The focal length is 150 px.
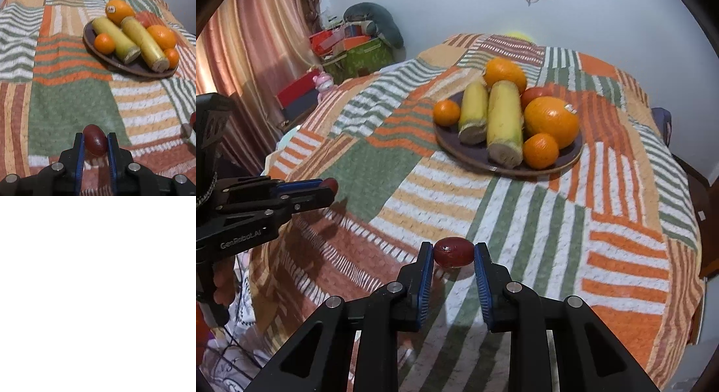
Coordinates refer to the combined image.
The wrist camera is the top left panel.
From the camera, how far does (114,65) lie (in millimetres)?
221

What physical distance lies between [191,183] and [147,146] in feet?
0.330

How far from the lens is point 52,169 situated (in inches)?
2.96

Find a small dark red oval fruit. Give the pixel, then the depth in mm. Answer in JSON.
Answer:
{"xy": [95, 140], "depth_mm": 119}

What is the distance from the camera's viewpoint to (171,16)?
0.514m

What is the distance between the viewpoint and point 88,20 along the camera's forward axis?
0.340 meters

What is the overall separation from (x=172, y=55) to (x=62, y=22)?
0.231m

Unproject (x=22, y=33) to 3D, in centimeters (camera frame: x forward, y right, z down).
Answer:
(25.2, -14.5, -12.6)

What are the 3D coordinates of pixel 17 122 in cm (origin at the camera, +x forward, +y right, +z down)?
(14.3, -8.4, 2.6)

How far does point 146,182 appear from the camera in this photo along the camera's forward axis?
65mm

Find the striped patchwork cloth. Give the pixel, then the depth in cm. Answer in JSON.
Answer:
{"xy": [59, 97], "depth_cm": 18.6}

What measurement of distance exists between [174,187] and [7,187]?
0.276 feet

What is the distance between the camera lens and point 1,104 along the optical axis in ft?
0.503

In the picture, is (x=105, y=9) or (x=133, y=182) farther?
(x=105, y=9)

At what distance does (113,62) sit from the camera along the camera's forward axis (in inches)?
8.69

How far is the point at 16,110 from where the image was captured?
0.151 m

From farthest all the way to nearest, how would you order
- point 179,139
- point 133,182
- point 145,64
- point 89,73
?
point 145,64 > point 89,73 > point 179,139 > point 133,182

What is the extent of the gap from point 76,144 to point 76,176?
3.0 centimetres

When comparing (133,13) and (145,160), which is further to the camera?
(133,13)
